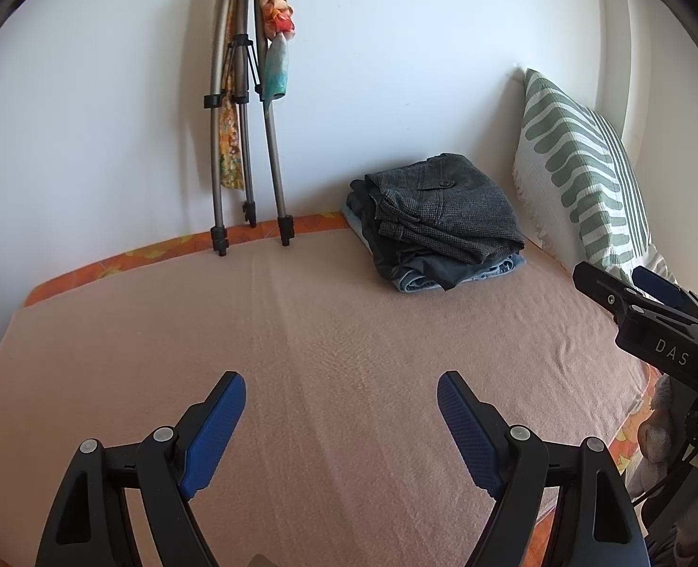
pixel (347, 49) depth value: 39 cm
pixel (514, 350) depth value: 31 cm
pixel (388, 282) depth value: 40 cm
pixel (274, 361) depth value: 28 cm
